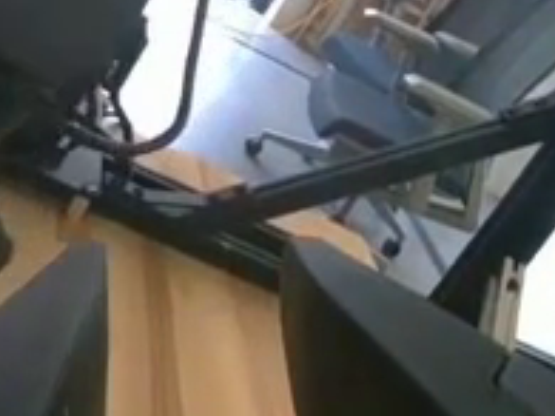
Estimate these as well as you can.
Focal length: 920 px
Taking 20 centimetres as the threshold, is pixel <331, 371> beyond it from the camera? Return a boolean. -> False
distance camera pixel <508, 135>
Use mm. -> 688
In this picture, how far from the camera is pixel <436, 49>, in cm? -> 291.1
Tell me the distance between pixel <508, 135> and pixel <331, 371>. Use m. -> 0.619
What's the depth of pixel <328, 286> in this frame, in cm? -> 9.3
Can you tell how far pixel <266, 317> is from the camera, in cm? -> 68.3
